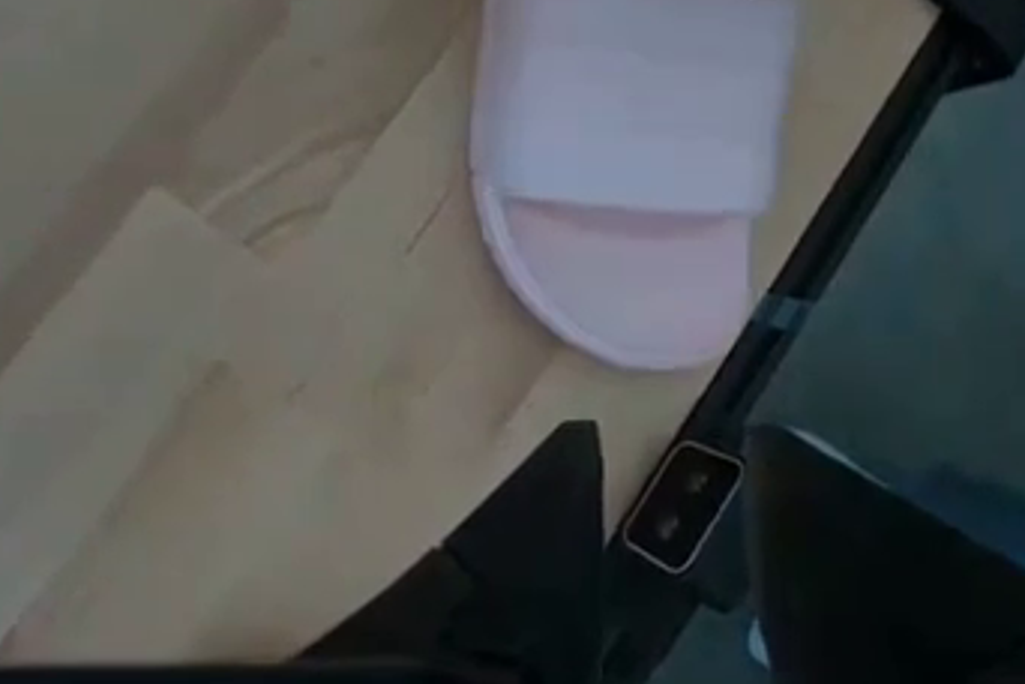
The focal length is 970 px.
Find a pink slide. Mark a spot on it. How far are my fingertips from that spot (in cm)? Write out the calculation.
Where the fingertips would meet: at (675, 478), depth: about 11.0 cm
Pink slide: at (633, 58), depth: about 34.2 cm
Forward = object depth - fingertip depth = 34.2 - 11.0 = 23.2 cm
Right of the fingertips: about 0.7 cm
Down from the fingertips: about -10.7 cm
Straight-line distance = sqrt(forward^2 + right^2 + down^2) = sqrt(23.2^2 + 0.7^2 + (-10.7)^2) = 25.6 cm
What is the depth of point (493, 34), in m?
0.341
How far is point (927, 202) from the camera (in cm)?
136.4
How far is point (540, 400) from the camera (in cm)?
35.0
